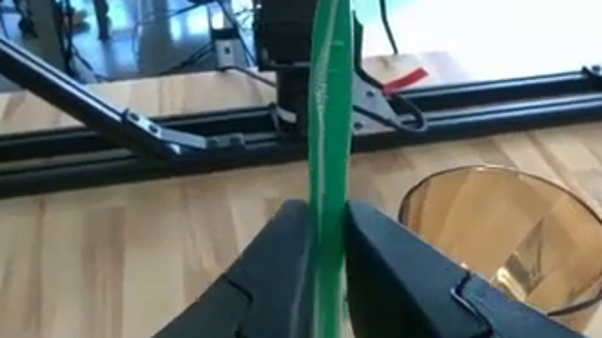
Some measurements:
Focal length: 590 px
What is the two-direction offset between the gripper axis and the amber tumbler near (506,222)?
right: 9.8 centimeters and down: 8.8 centimeters

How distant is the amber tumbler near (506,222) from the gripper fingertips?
~20.7 centimeters

